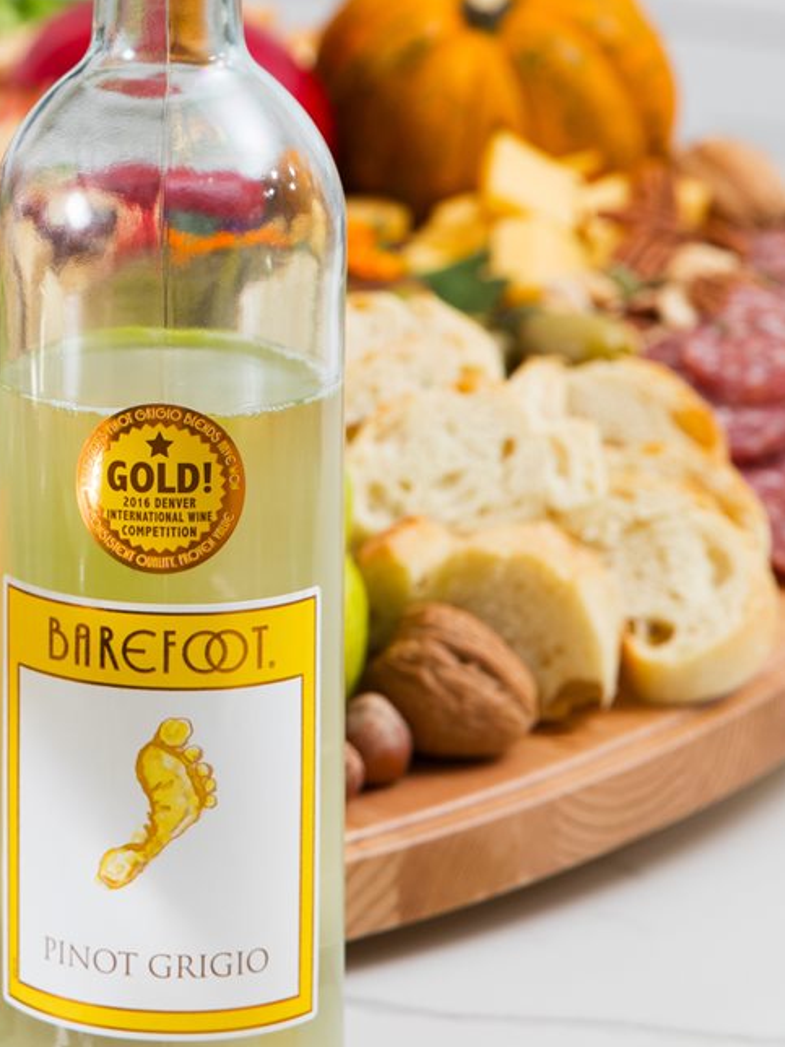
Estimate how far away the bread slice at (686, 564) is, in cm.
179.3
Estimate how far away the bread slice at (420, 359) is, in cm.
181.5
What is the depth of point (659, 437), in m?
1.840
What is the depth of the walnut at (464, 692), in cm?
173.7
